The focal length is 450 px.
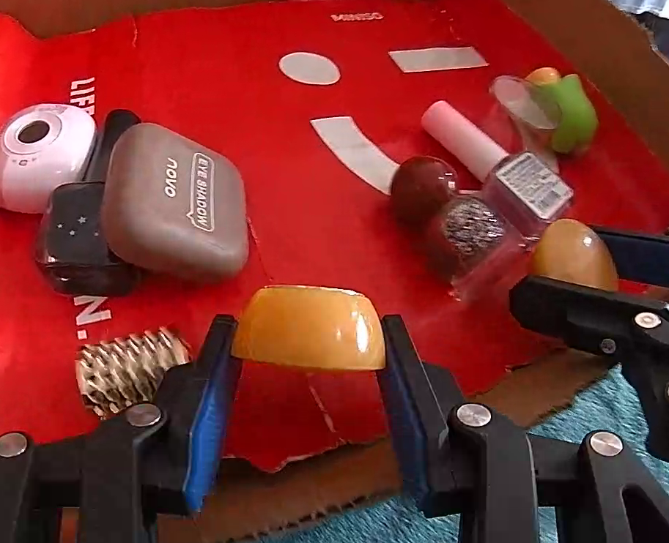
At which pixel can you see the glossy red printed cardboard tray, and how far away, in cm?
(193, 55), 21.1 cm

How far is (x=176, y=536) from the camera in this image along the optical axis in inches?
3.06

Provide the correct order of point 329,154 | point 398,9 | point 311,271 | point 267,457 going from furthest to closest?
1. point 398,9
2. point 329,154
3. point 311,271
4. point 267,457

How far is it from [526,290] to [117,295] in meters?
0.133

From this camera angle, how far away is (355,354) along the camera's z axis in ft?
0.330

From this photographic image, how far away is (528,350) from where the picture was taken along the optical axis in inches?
5.99

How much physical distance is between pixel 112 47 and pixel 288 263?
0.553 feet

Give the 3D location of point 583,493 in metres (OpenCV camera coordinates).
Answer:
(0.045, 0.041, 0.066)

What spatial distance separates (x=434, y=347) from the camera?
152 millimetres

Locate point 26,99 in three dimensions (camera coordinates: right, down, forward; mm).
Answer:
(-153, -81, 174)

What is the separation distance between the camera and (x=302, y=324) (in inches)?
3.84

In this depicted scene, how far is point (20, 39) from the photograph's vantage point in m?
0.185

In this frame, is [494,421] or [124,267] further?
[124,267]

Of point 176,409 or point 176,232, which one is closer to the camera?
point 176,409

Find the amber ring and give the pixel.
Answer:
(310, 338)

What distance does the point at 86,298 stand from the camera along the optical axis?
13.7 cm

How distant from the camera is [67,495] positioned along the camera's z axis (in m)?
0.064

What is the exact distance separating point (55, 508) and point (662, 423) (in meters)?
0.127

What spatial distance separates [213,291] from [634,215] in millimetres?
211
